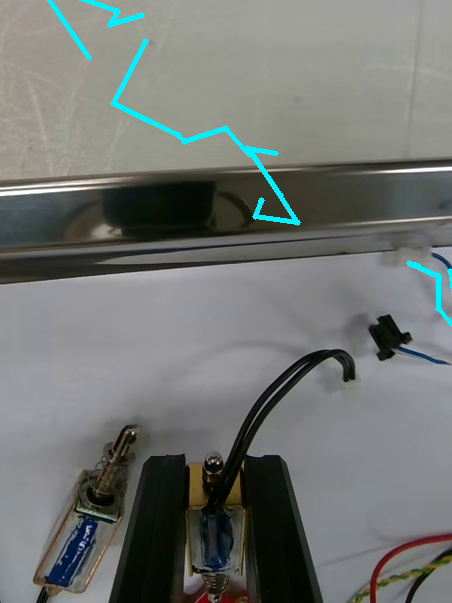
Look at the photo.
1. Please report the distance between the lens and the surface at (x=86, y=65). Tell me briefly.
Around 8.4 centimeters.
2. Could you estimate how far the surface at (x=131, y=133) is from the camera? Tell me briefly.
Looks like 9.0 centimeters.
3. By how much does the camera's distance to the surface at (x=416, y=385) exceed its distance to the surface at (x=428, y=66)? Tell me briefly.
Something like 2.9 centimeters.
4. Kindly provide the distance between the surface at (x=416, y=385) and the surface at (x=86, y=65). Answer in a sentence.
I'd say 13.6 centimeters.
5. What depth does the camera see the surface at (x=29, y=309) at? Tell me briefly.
Roughly 9.7 centimeters from the viewpoint.
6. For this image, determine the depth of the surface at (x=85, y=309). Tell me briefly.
Approximately 9.9 centimeters.
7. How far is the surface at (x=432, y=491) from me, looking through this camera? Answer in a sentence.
I'd say 14.2 centimeters.
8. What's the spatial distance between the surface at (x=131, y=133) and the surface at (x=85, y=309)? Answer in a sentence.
It's about 4.7 centimeters.
